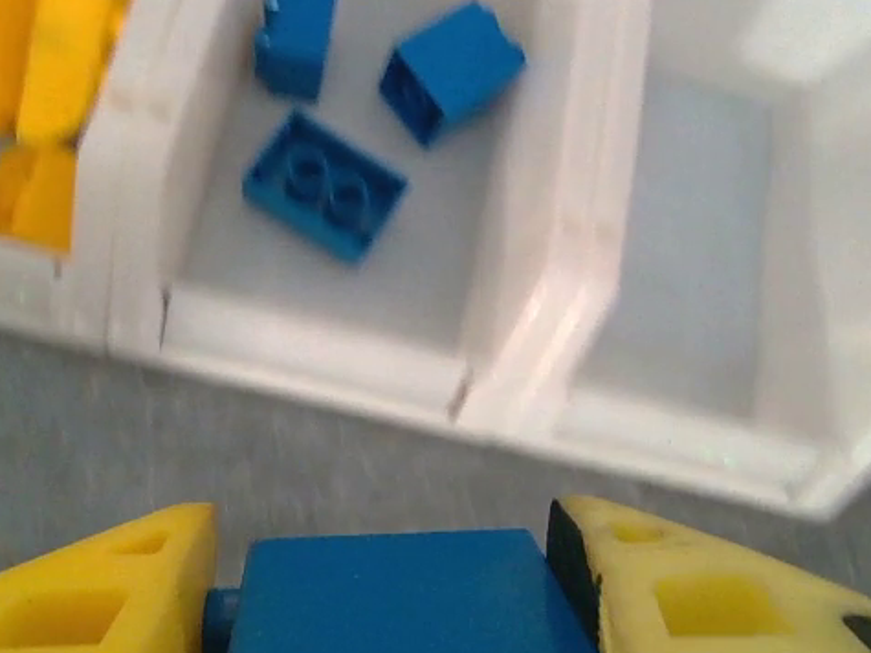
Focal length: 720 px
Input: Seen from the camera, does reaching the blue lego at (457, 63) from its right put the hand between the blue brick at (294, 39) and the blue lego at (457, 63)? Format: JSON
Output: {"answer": "no"}
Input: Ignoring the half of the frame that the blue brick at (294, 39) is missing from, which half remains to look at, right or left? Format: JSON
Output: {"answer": "left"}
